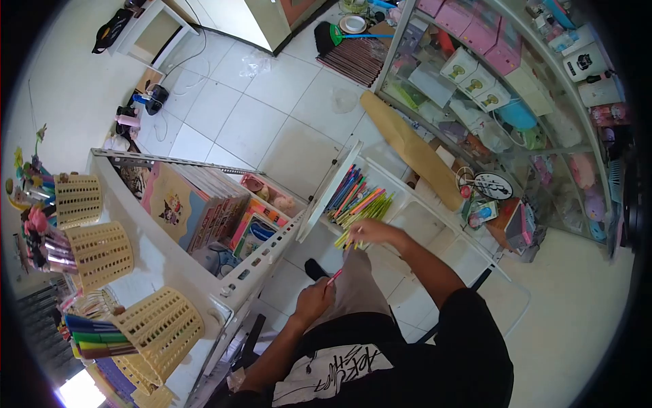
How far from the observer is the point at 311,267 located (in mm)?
1274

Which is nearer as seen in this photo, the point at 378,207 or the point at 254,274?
the point at 254,274

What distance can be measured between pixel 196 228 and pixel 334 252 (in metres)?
1.12

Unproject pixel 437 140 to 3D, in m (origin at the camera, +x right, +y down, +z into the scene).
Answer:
(0.727, -0.370, 1.128)

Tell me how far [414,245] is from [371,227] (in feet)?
0.45

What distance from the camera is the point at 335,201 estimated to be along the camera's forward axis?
806 mm

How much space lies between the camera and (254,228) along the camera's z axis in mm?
526

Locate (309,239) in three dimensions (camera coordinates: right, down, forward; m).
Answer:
(-0.083, 0.272, 1.419)

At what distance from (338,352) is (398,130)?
110.0 cm

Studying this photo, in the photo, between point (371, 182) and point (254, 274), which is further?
point (371, 182)

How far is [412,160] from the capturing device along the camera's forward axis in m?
1.08

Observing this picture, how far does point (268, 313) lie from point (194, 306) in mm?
1429

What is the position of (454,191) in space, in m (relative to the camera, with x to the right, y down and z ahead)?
(0.807, -0.048, 1.083)

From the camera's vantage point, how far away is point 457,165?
108.7 cm

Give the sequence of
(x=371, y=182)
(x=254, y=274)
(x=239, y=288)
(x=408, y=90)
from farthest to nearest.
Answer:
(x=408, y=90) > (x=371, y=182) > (x=254, y=274) > (x=239, y=288)

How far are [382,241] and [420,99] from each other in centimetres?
85.8

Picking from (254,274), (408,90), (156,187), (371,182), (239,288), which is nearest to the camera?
(239,288)

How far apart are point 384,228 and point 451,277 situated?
0.736ft

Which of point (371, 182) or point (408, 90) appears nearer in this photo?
point (371, 182)

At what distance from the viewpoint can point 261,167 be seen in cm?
124.8

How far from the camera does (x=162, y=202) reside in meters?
0.41

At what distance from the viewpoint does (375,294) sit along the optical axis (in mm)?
600

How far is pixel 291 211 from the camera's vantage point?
3.257 feet
